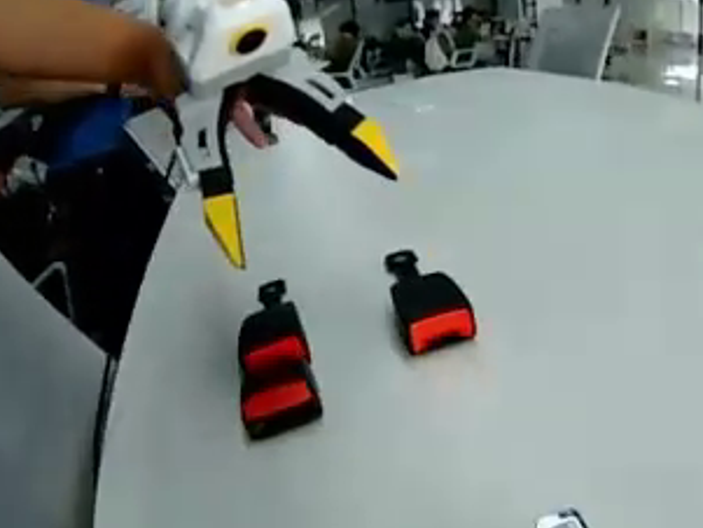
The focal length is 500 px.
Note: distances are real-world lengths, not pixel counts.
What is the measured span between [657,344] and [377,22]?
7.17 m

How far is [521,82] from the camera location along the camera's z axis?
53.45 inches

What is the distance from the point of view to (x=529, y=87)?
1.26m

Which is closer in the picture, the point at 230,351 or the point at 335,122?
the point at 335,122

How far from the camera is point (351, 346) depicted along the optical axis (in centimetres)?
36.2

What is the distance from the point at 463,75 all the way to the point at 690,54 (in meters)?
4.82

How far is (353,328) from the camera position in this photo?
38.3cm

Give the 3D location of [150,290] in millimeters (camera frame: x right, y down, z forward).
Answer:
(-251, 21, 576)

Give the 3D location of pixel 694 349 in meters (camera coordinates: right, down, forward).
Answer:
(0.224, 0.050, 0.263)

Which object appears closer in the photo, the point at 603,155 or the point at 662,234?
the point at 662,234

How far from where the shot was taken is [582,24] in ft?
4.71

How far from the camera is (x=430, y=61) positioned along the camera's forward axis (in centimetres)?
565.6

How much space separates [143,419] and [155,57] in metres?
0.27

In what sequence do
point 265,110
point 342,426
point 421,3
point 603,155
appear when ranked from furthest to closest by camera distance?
point 421,3, point 603,155, point 265,110, point 342,426

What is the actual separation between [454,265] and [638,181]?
299 millimetres

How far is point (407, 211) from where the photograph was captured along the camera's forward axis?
1.871 ft

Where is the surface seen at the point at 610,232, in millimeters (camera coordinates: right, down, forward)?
(244, -38, 427)

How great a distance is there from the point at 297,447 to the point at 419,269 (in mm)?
209

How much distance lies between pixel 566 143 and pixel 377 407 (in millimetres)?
594

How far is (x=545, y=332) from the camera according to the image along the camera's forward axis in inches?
12.53

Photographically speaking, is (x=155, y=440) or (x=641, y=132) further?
(x=641, y=132)

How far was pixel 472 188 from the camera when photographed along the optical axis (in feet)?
1.96

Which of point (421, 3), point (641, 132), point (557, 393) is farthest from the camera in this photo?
point (421, 3)
